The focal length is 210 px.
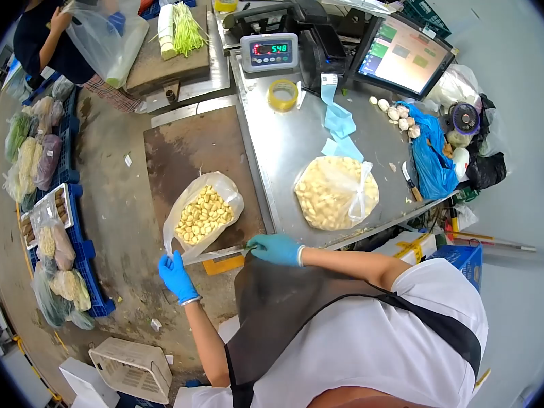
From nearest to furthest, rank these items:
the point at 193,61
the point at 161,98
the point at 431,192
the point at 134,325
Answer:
the point at 431,192, the point at 193,61, the point at 161,98, the point at 134,325

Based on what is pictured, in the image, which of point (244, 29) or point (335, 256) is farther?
point (244, 29)

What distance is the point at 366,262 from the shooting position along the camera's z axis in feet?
1.384

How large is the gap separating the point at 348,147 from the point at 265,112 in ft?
1.029

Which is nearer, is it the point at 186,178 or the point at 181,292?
the point at 181,292

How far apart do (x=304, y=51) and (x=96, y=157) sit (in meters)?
1.756

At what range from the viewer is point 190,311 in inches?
16.11

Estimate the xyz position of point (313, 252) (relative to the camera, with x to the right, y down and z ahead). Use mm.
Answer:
(94, 112, 465)

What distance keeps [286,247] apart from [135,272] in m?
1.414

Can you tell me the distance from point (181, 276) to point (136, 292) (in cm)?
131.9

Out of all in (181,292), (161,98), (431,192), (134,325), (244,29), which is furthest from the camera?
(134,325)

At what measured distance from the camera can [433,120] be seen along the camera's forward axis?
2.250ft

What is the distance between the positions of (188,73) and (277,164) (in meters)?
0.746

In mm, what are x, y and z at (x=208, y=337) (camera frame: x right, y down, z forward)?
(-145, 299, 383)

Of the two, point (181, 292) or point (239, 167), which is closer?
point (181, 292)

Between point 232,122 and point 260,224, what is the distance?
0.463 m

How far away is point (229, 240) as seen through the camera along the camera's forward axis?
0.851 m

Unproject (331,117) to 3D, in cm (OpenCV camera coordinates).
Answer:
(20.0, -29.4, 64.9)

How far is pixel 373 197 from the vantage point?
61.9 centimetres

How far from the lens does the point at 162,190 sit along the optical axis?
2.698 ft

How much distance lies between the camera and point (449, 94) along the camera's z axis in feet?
2.345

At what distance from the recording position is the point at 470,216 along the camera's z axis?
1.379 meters

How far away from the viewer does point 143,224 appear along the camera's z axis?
1.331m
